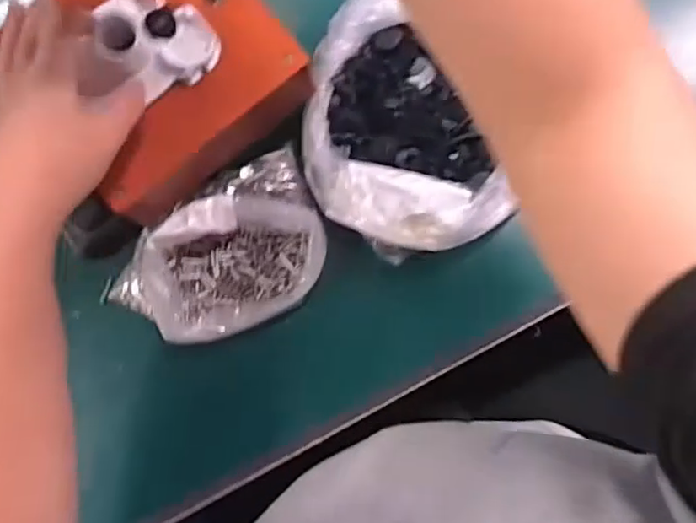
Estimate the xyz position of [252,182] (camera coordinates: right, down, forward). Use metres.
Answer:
(-0.066, -0.055, 0.420)

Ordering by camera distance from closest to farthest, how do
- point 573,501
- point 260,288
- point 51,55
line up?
point 573,501, point 51,55, point 260,288

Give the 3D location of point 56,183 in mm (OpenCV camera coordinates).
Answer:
(-157, -42, 326)

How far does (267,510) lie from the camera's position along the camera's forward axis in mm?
395

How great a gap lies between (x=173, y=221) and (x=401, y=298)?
15.9cm

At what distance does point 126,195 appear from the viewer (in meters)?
0.37

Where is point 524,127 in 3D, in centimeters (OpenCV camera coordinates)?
(7.2, -5.4, 24.7)

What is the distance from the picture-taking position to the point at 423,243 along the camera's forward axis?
393mm

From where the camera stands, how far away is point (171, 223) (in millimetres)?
397

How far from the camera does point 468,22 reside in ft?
0.79

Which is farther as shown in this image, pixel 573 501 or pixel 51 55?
pixel 51 55

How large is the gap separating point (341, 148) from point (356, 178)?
0.04 m

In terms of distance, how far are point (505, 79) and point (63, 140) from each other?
232 mm

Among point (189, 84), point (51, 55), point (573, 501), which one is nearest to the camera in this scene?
point (573, 501)

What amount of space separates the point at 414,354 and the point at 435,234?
8.2 centimetres

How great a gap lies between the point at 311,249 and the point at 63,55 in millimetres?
184

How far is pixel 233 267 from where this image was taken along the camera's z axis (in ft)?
1.38

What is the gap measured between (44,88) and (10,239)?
8.3cm

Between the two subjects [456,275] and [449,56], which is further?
[456,275]

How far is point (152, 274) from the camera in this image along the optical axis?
0.39 metres

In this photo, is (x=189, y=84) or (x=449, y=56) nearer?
(x=449, y=56)

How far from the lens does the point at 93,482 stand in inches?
16.62

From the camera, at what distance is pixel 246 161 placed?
0.43 m
